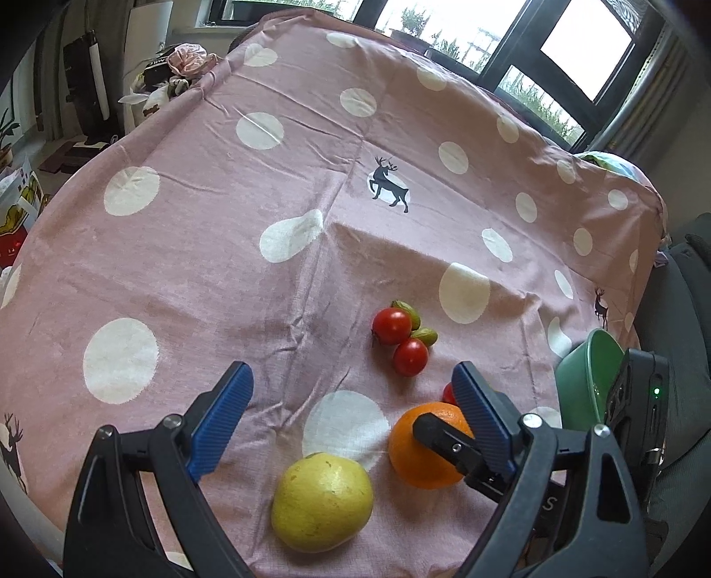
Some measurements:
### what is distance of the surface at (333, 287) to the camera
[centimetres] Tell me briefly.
The depth of the surface at (333, 287) is 22 cm.

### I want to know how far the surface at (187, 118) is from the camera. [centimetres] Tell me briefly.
In this image, the depth of the surface at (187, 118) is roughly 25 cm.

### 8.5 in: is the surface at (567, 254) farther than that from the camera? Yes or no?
yes

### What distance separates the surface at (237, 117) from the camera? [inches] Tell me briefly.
The camera sees the surface at (237, 117) at a depth of 11 in.

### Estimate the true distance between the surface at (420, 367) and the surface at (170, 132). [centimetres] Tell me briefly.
A string stretched from the surface at (420, 367) to the surface at (170, 132) would measure 38 cm.

